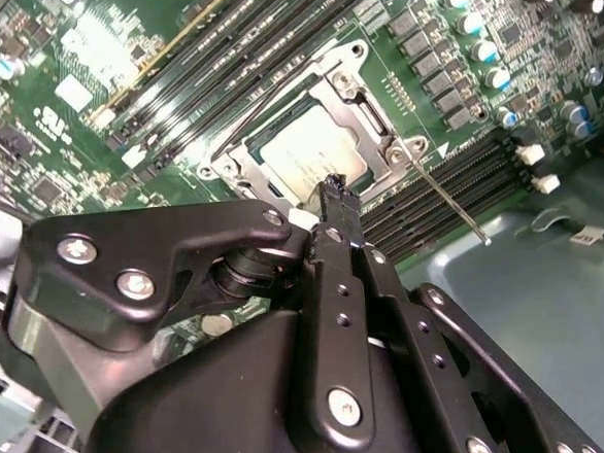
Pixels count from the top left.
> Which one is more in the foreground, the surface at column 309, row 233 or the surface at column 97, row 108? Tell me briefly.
The surface at column 309, row 233.
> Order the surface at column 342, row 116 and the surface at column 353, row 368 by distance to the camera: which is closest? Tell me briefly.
Should be the surface at column 353, row 368.
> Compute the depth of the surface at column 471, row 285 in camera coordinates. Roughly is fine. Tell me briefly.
Somewhere near 211 millimetres.
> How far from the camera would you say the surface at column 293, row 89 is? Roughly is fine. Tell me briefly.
189 millimetres.
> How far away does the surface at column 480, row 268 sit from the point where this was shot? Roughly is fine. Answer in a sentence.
I'd say 215 millimetres.
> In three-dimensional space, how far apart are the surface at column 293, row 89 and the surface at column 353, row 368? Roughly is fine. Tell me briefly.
Straight line: 148 millimetres.
